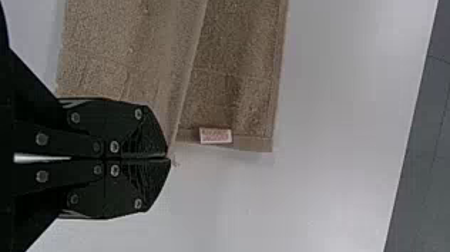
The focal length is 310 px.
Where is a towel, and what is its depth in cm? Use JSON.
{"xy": [239, 57], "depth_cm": 27.9}
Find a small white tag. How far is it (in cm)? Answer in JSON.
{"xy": [217, 135], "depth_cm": 27.5}
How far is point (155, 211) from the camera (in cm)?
27.9
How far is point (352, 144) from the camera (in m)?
0.325
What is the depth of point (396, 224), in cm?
128.8
